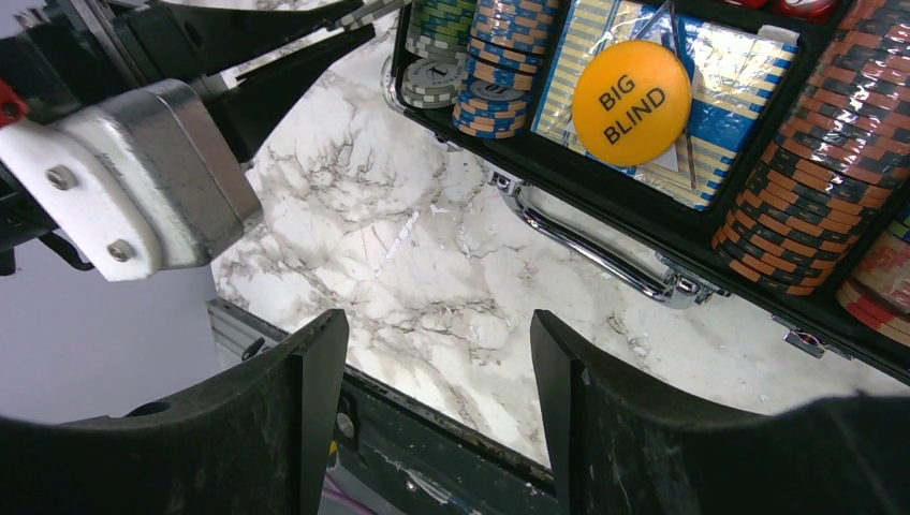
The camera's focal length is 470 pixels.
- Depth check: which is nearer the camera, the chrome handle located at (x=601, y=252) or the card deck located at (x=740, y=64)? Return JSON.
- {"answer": "card deck"}
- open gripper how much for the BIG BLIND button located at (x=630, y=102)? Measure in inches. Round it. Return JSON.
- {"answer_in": 2}
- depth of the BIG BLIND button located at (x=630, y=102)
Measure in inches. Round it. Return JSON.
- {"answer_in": 7}
